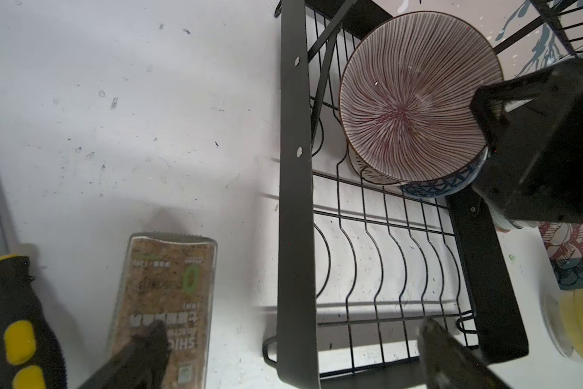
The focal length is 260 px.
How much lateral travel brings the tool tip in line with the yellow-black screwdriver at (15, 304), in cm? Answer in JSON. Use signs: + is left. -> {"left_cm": 14.4}
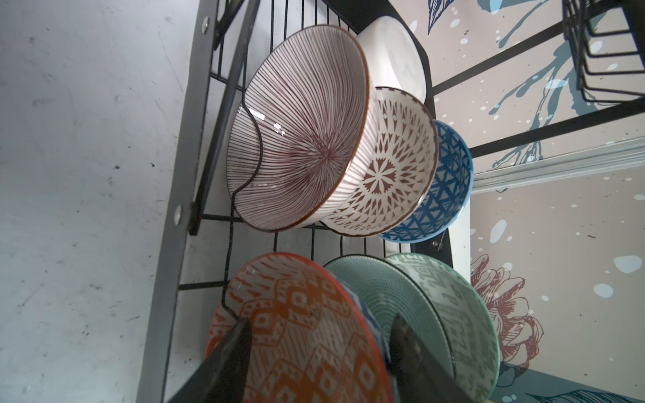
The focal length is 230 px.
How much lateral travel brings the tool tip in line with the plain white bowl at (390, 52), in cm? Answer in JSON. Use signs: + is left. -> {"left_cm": -7.2}
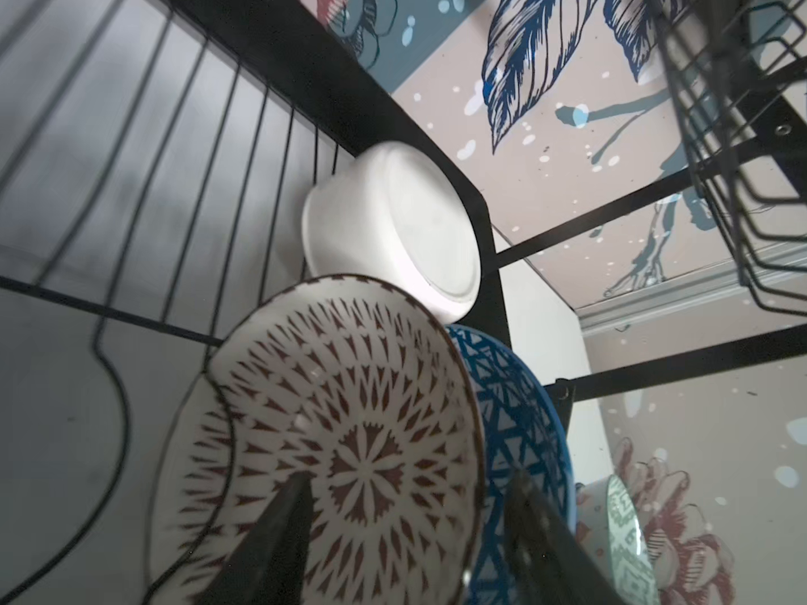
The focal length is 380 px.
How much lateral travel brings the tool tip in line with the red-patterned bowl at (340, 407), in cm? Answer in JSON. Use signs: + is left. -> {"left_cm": 2.6}
